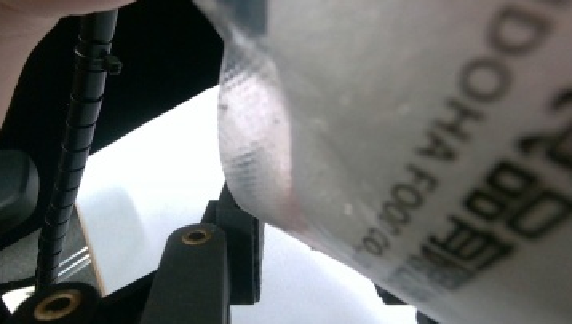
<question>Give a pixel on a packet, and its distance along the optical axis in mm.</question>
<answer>(438, 133), 41 millimeters</answer>
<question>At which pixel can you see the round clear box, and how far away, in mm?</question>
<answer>Can't see any round clear box</answer>
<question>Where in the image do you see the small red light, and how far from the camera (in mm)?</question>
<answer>Small red light not found</answer>
